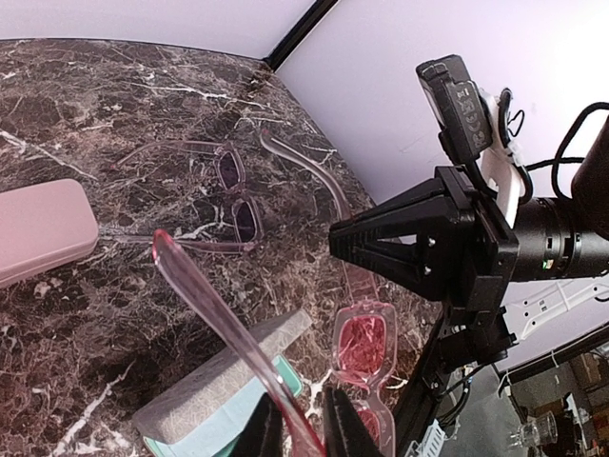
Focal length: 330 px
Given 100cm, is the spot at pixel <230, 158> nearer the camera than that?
Yes

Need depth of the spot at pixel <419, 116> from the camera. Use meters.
0.654m

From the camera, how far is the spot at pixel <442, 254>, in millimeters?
176mm

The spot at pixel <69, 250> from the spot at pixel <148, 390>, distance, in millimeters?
130mm

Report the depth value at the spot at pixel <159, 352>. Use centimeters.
25.2cm

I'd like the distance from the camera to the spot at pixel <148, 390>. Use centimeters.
22.7cm

